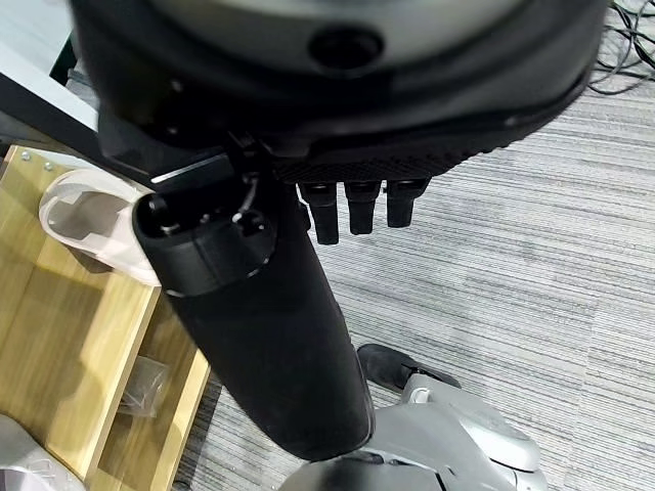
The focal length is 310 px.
**Say which is more distant from the camera: the point at (410, 287) or the point at (62, 475).**
point at (410, 287)

**How far away from the viewer does the point at (268, 228) sit, in centimeters?**
6.5

**Range to the point at (383, 166), in centimeters?**
6.7

**Distance of the point at (608, 249) from the lens, in centimeters?**
52.1

**how far away is the point at (383, 166) from the point at (608, 249)
In centimeters, please.**
65.0

